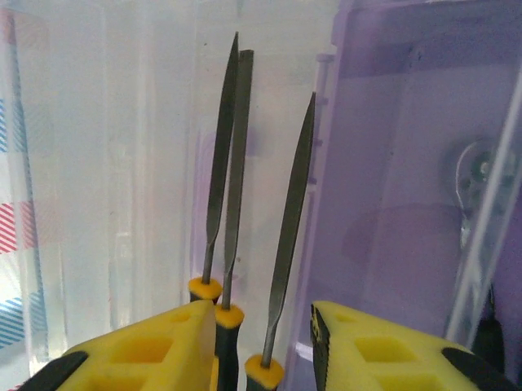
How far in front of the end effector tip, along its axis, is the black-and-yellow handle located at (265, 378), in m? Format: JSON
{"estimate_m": 0.02}
